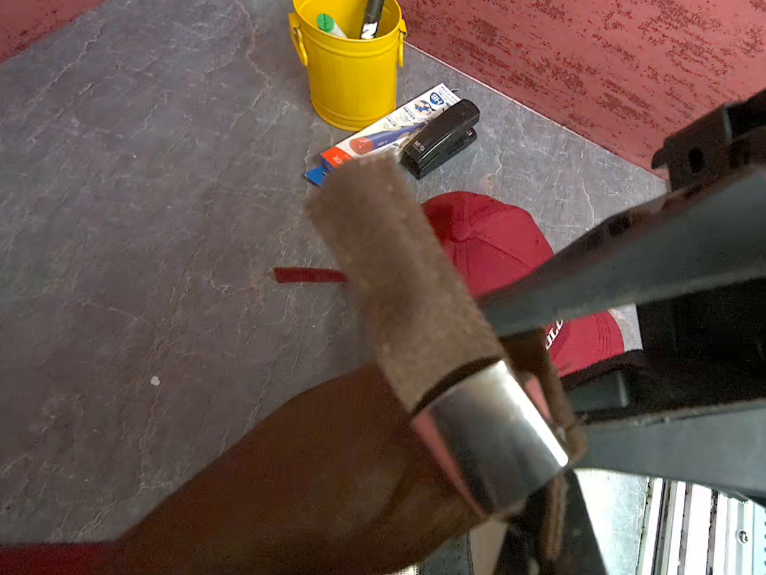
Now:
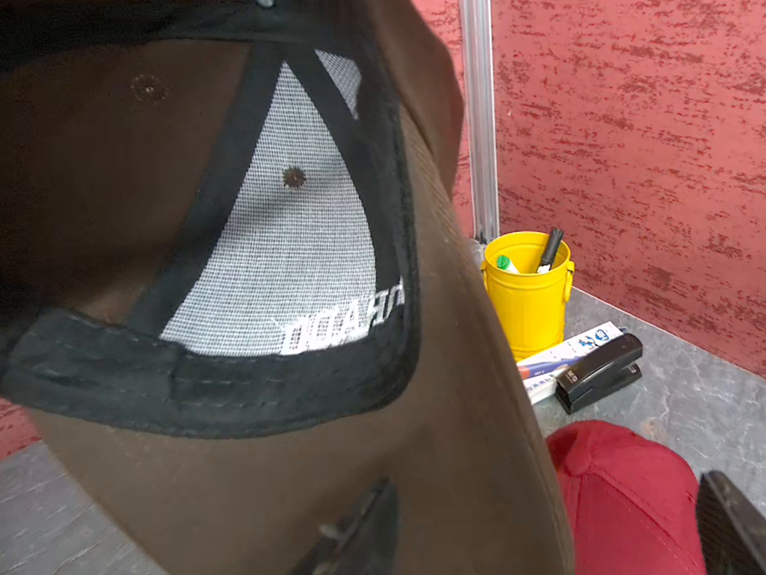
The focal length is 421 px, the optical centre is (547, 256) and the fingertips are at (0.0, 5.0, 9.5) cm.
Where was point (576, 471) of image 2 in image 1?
[460, 238]
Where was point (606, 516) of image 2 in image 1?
[486, 263]
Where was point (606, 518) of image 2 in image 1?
[486, 264]
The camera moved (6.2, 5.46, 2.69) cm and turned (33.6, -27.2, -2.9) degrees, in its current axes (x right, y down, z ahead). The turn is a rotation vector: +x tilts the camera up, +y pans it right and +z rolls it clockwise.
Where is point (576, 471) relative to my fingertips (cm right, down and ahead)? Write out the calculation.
Match in image 1: (460, 238)
Lens distortion: small
With the camera's turn undone = (460, 238) rotated by (-33.6, 27.2, 2.9) degrees = (667, 519)
Shift in x = 667 - 576 = 91 px
Pixels from centre = 667 - 547 = 120 px
Depth = (focal length * move right - pixels from centre * move ahead) / shift = (421 * 6.2 - 120 * 2.69) / 91 = (2610.2 - 322.8) / 91 = 2287.4 / 91 = 25.1 cm
Right of the camera ≈ 1.7 cm
Down from the camera ≈ 12.1 cm
From the fingertips = (right, down, depth) - fingertips = (1.7, 12.1, 25.1) - (0.0, 5.0, 9.5) = (1.7, 7.1, 15.6) cm
Between the fingers? no
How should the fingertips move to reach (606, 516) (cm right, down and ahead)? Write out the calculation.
Match in image 1: (486, 263)
Lens distortion: small
With the camera's turn undone = (486, 263) rotated by (-33.6, 27.2, 2.9) degrees = (700, 562)
Shift in x = 700 - 606 = 94 px
Pixels from centre = 700 - 547 = 153 px
Depth = (focal length * move right - pixels from centre * move ahead) / shift = (421 * 6.2 - 153 * 2.69) / 94 = (2610.2 - 411.57) / 94 = 2198.63 / 94 = 23.4 cm
Right of the camera ≈ 3.3 cm
Down from the camera ≈ 13.5 cm
From the fingertips = (right, down, depth) - fingertips = (3.3, 13.5, 23.4) - (0.0, 5.0, 9.5) = (3.3, 8.5, 13.9) cm
Between the fingers? no
